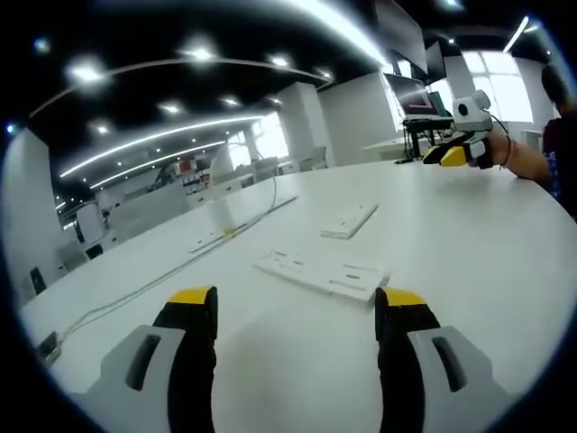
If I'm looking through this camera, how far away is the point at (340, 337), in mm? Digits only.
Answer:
101
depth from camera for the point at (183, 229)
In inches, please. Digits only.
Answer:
20.7
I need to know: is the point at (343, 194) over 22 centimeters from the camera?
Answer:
Yep
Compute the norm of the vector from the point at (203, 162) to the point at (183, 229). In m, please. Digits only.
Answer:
5.093
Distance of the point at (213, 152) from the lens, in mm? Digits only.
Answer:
5017
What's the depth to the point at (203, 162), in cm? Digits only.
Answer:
485.2
